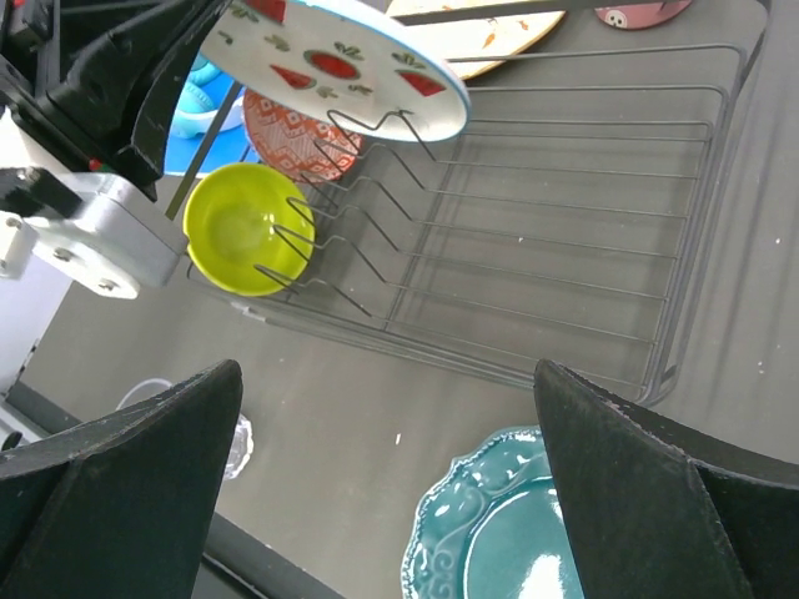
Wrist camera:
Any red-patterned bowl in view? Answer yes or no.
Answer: yes
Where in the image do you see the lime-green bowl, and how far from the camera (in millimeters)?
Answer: (x=240, y=228), 428mm
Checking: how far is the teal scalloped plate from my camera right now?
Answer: ~313mm
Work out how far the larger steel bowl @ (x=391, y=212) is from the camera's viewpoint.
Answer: larger steel bowl not visible
